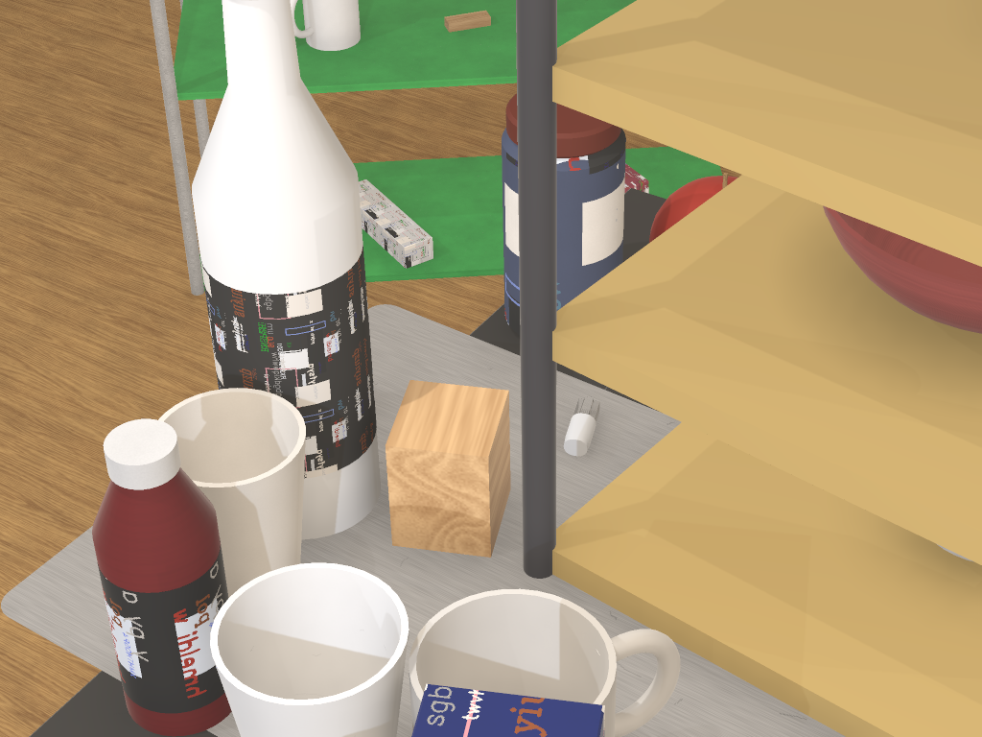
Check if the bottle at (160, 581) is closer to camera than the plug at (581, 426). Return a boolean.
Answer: True
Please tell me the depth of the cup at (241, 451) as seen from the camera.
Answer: 89.2 cm from the camera.
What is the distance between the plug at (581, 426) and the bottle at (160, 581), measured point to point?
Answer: Looks like 28.4 cm.
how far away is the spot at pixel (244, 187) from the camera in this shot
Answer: Depth: 81.8 cm.
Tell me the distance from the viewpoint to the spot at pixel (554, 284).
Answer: Close to 80.8 cm.
